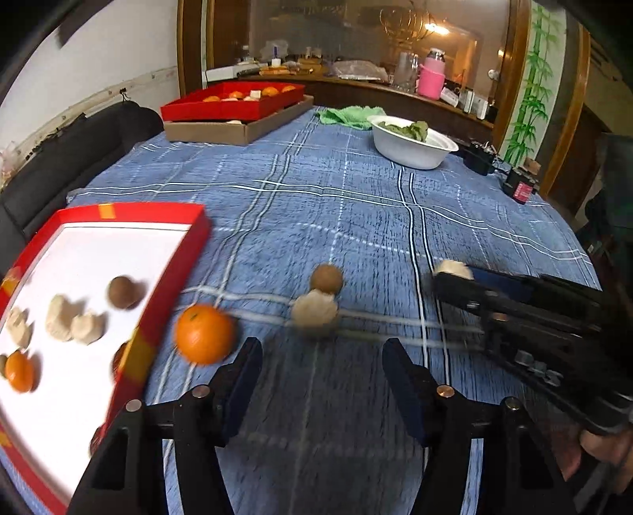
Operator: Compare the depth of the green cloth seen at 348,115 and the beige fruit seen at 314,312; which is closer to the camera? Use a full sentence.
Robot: Comparing how far the green cloth seen at 348,115 and the beige fruit seen at 314,312 are from the camera, the nearer is the beige fruit.
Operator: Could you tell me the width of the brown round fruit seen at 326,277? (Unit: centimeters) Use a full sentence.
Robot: The estimated width of the brown round fruit seen at 326,277 is 2 cm.
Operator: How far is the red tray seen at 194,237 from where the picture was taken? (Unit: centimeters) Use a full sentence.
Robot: From where the picture was taken, the red tray seen at 194,237 is about 17 cm away.
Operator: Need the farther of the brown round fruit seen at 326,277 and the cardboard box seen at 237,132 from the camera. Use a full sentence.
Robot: Comparing the brown round fruit seen at 326,277 with the cardboard box seen at 237,132, the object at greater depth is the cardboard box.
